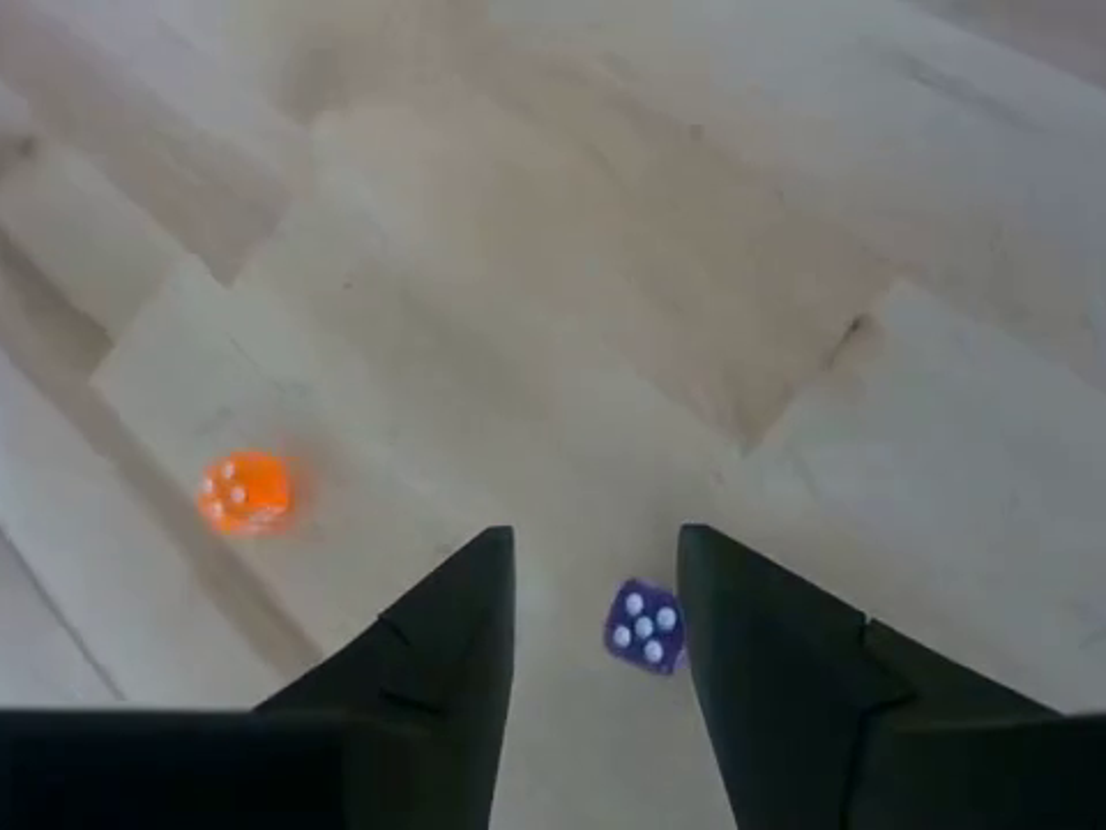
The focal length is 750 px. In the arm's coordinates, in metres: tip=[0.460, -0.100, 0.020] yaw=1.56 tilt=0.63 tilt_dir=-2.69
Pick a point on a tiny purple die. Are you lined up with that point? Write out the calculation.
Tiny purple die: pixel (646, 623)
Where the gripper would land, going straight down: (644, 557)
Error right in the image: about 0.000 m
Error up in the image: about -0.012 m
Image right, in the arm's axes = (cos(yaw), sin(yaw)) = (cos(1.56), sin(1.56)) = (0.011, 1.000)
Image up, in the arm's axes = (-sin(yaw), cos(yaw)) = (-1.000, 0.011)
Move = error right * image right + error up * image up = 0.000 * (0.011, 1.000) + (-0.012) * (-1.000, 0.011) = (0.012, 0.000) m
Goal = tip + move = (0.460, -0.100) + (0.012, 0.000) = (0.472, -0.100) m
Distance to move = sqrt(0.012^2 + 0.000^2) = 0.012 m
Lined up (within 0.02 m)? 0.012 < 0.02, so yes
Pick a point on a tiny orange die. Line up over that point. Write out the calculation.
Tiny orange die: pixel (245, 494)
Where the gripper would land, going straight down: (644, 557)
Error right in the image: about -0.083 m
Error up in the image: about 0.014 m
Image right, in the arm's axes = (cos(yaw), sin(yaw)) = (cos(1.56), sin(1.56)) = (0.011, 1.000)
Image up, in the arm's axes = (-sin(yaw), cos(yaw)) = (-1.000, 0.011)
Move = error right * image right + error up * image up = -0.083 * (0.011, 1.000) + 0.014 * (-1.000, 0.011) = (-0.015, -0.083) m
Goal = tip + move = (0.460, -0.100) + (-0.015, -0.083) = (0.445, -0.183) m
Distance to move = sqrt((-0.015)^2 + (-0.083)^2) = 0.084 m
Lined up before moving (within 0.02 m)? 0.084 >= 0.02, so no
